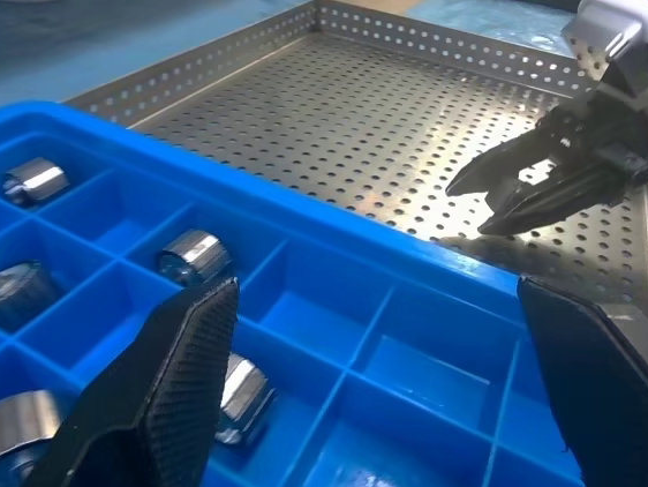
Is the camera closer to point (147,369) than to point (619,286)? (Y/N) Answer: Y.
How far away does point (100,316) sit from the point where this was shot, in centimeters? Digits only. Answer: 20.0
How much distance lies between point (147,369) and point (594,313), point to point, in centimeters? Digits only. Answer: 7.3
What is the distance between the camera and point (594,313), in centimeters? Digits only. Answer: 7.5
Let me know the depth of point (527,59). (in centimeters) Digits only. Answer: 50.6
